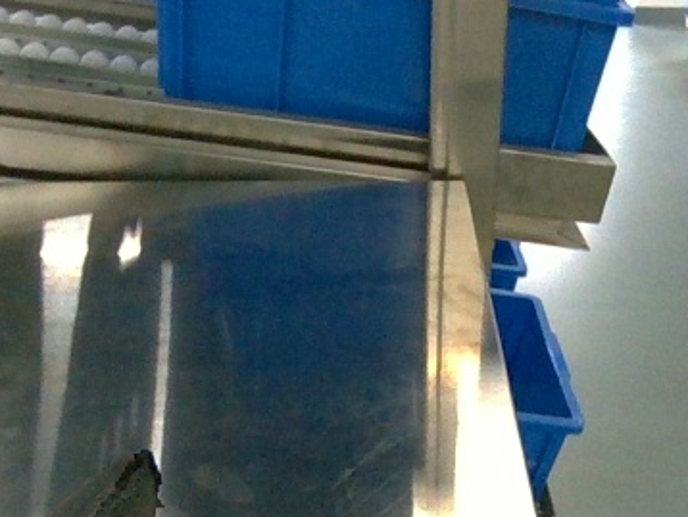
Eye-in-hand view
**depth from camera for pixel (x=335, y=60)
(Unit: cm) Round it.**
80 centimeters

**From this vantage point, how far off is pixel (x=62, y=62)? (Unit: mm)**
969 millimeters

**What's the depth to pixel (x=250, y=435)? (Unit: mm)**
424 millimeters

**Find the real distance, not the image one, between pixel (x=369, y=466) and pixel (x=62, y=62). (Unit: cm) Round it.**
75 centimeters

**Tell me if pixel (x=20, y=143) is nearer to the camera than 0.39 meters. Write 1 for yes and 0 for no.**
0

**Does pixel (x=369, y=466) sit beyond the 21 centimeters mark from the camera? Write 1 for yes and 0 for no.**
1

